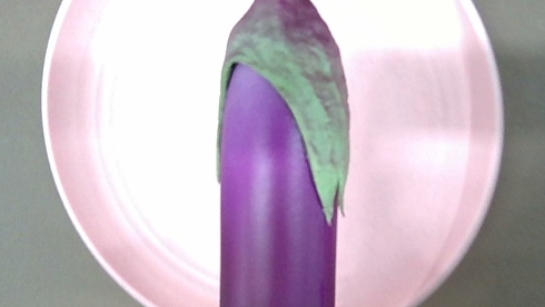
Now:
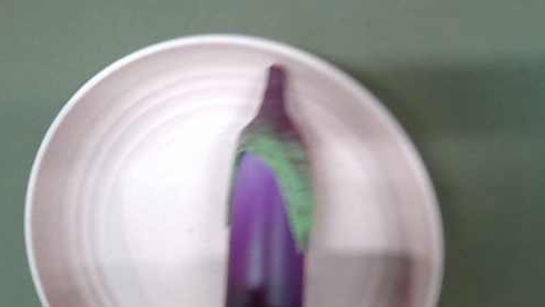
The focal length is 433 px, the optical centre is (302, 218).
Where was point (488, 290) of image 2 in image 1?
[542, 206]
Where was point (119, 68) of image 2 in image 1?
out of view
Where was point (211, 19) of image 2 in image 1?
out of view
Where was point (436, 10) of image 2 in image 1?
out of view
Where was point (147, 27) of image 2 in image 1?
out of view
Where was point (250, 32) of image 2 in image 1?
out of view
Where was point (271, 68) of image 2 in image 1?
out of view
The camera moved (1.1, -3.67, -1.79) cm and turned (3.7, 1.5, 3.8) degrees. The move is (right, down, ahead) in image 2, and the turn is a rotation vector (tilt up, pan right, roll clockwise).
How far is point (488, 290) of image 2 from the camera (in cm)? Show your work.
Same point in image 1: (542, 206)
Lens distortion: small
Without the rotation = (542, 206) rotated by (-3.7, -1.5, -3.8) degrees = (527, 219)
Parallax in y = 219 - 290 = -71 px
Pixels from centre = 219 - 218 = 1 px
Depth = (focal length × move down - pixels from centre × move ahead) / parallax = (433 × (-3.67) - 1 × (-1.79)) / (-71) = (-1589.11 - (-1.79)) / (-71) = -1587.32 / (-71) = 22.4 cm
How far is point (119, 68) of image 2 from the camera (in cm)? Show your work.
Same point in image 1: out of view, so can't triangulate
Depth by eye ≈ 18.6 cm
